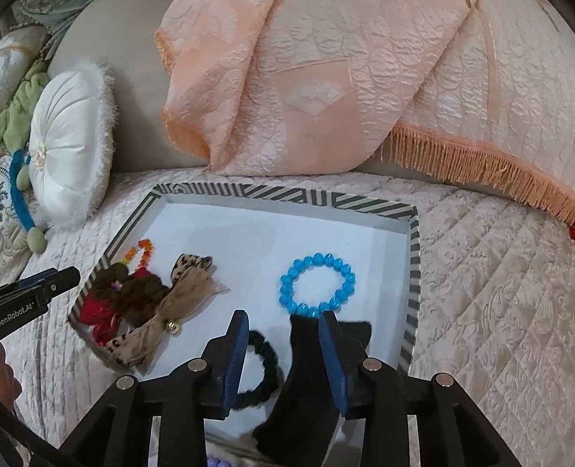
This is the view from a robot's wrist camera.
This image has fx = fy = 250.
- Looking at this photo, what's the depth of the spot at (324, 241)? Tell me briefly.
- Estimated at 23.8 cm.
- Please determine how far apart the spot at (321, 219) and the spot at (143, 185) are. Tell me briefly.
- Just about 37.1 cm.
- What's the spatial distance between the spot at (402, 237) and the spot at (440, 175)? Tell me briefly.
- Just about 9.7 cm.
- At what distance from the camera does the spot at (321, 219) appear? Tell me briefly.
- 25.6 cm.
- Tell me which of the spot at (440, 175) and the spot at (143, 185) sits nearer to the lens. Tell me briefly.
- The nearer one is the spot at (440, 175).
- How far from the spot at (324, 241) is the spot at (313, 176)? Tell me briefly.
- Around 11.5 cm.
- Tell me the distance between the camera and the spot at (313, 176). Tell me briefly.
- It's about 31.7 cm away.
- Which is farther from the spot the photo was taken from, the spot at (164, 354) or the spot at (402, 237)? Tell me briefly.
- The spot at (402, 237) is more distant.
